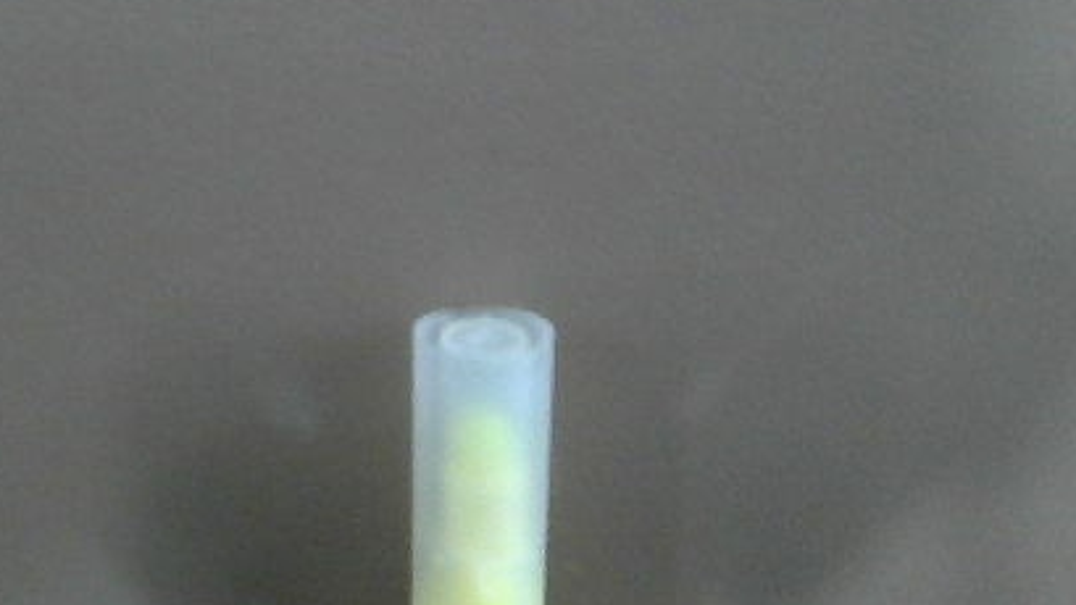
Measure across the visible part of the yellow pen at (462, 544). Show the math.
Actual size ≈ 1.4 cm
Edges: (415, 544), (544, 545)
Apparent size = √((544 − 415)² + (545 − 544)²) = 129 px
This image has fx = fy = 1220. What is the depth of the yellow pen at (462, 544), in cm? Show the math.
Distance = focal length × actual size ÷ apparent size = 1220 × 1.4 ÷ 129 = 13.2 cm
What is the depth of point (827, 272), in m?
0.144
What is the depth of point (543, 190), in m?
0.141
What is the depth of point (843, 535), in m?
0.152
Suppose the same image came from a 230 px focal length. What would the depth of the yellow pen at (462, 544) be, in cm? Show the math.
Distance = focal length × actual size ÷ apparent size = 230 × 1.4 ÷ 129 = 2.5 cm
